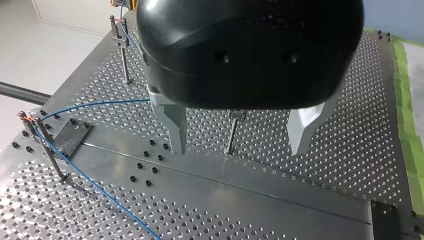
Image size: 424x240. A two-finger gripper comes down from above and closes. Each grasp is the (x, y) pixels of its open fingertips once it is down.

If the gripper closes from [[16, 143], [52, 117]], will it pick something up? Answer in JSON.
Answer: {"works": true}

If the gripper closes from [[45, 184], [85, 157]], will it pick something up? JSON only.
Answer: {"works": false, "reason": "misses"}

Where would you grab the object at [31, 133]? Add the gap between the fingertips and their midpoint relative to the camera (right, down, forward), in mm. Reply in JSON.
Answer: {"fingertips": [[14, 142], [58, 119]], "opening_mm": 66, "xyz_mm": [-259, 6, 446]}

